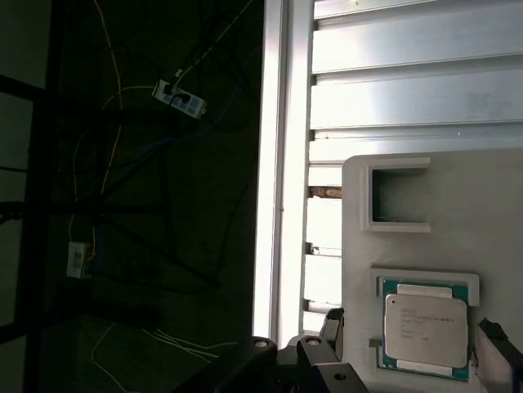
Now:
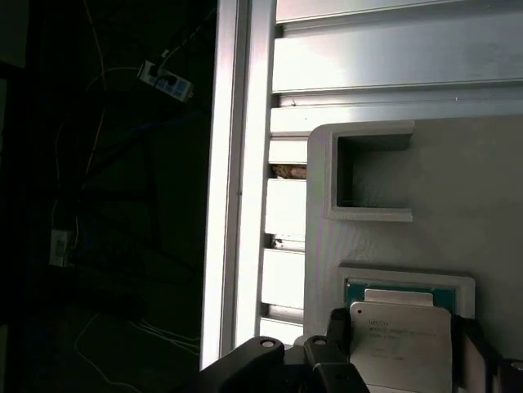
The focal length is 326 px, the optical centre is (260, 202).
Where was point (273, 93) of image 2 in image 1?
[310, 129]
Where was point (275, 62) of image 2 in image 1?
[311, 104]
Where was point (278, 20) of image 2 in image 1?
[313, 72]
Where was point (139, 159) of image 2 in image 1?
[154, 173]
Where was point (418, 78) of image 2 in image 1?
[428, 118]
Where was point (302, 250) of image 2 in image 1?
[338, 255]
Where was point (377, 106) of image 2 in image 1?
[395, 140]
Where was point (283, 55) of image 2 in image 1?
[318, 99]
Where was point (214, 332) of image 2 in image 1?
[265, 325]
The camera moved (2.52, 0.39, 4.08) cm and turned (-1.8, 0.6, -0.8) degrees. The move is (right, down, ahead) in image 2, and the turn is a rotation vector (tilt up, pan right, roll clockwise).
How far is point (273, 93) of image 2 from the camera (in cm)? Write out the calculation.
Match in image 1: (310, 129)
Lens distortion: small
Without the rotation = (310, 129) rotated by (1.8, -0.6, 0.8) degrees = (308, 119)
Parallax in x = 308 − 273 = 35 px
Pixels from centre = 308 − 260 = 48 px
Depth = (focal length × move right − pixels from centre × move ahead) / parallax = (326 × 2.52 − 48 × 4.08) / 35 = (821.52 − 195.84) / 35 = 625.68 / 35 = 17.9 cm
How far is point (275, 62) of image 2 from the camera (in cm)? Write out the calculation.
Match in image 1: (311, 104)
Lens distortion: small
Without the rotation = (311, 104) rotated by (1.8, -0.6, 0.8) degrees = (309, 94)
Parallax in x = 309 − 275 = 34 px
Pixels from centre = 309 − 260 = 49 px
Depth = (focal length × move right − pixels from centre × move ahead) / parallax = (326 × 2.52 − 49 × 4.08) / 34 = (821.52 − 199.92) / 34 = 621.6 / 34 = 18.3 cm
